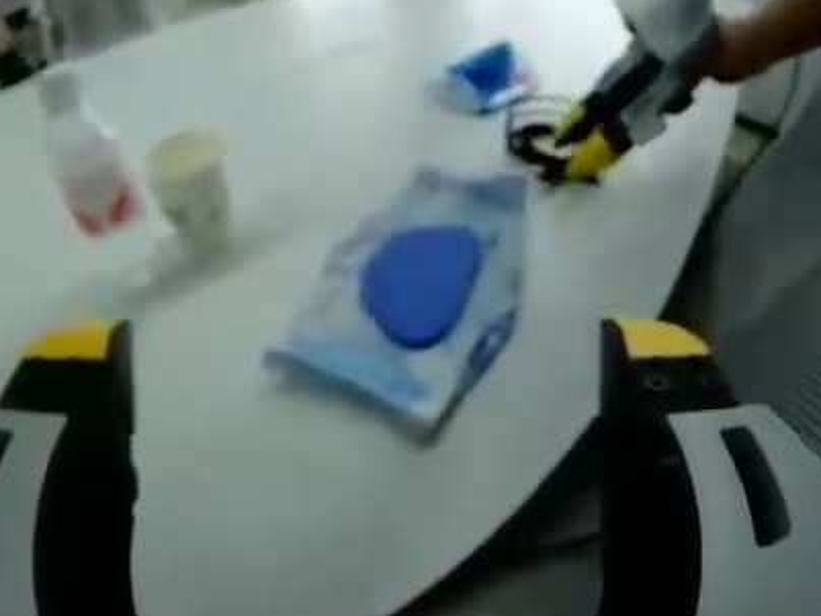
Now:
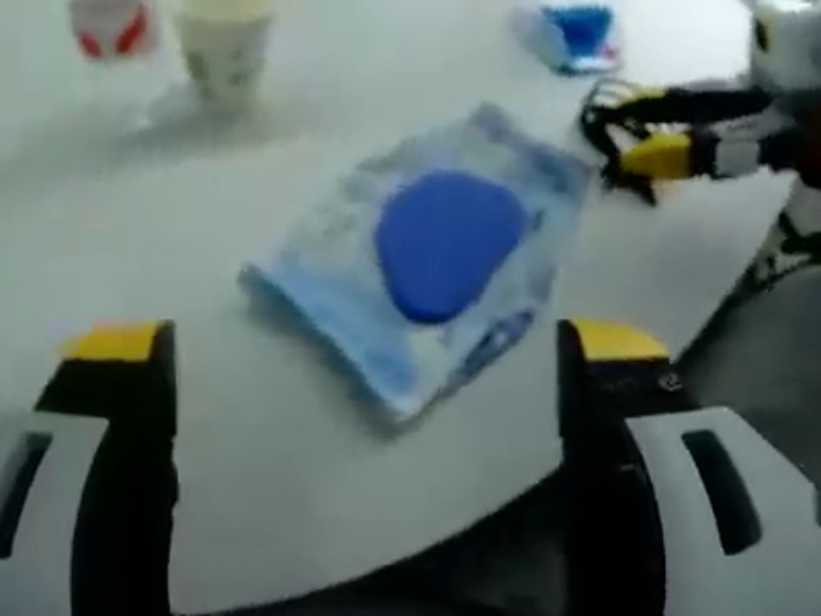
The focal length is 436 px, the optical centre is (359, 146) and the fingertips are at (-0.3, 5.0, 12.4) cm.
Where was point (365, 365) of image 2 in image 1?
[384, 392]
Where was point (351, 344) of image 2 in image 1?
[366, 380]
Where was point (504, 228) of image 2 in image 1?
[468, 254]
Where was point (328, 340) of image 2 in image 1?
[348, 384]
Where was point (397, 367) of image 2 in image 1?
[412, 386]
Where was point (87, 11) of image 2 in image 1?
[79, 194]
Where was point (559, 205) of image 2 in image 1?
[507, 219]
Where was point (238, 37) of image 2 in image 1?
[200, 185]
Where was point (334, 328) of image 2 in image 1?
[350, 373]
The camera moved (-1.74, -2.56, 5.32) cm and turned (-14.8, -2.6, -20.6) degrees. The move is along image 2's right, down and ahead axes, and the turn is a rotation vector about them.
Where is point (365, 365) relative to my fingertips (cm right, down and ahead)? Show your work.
Match in image 1: (384, 392)
Lens distortion: too large to triangulate
Depth by eye ≈ 17.7 cm
Right of the camera ≈ 0.3 cm
Down from the camera ≈ 9.8 cm
Offset = (right, down, depth) − fingertips = (0.3, 9.8, 17.7) − (-0.3, 5.0, 12.4) = (0.6, 4.8, 5.3) cm
Between the fingers? no
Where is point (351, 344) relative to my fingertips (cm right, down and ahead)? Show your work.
Match in image 1: (366, 380)
Lens distortion: too large to triangulate
Depth by eye ≈ 18.3 cm
Right of the camera ≈ -0.4 cm
Down from the camera ≈ 9.0 cm
Offset = (right, down, depth) − fingertips = (-0.4, 9.0, 18.3) − (-0.3, 5.0, 12.4) = (-0.1, 4.0, 5.9) cm
Between the fingers? no
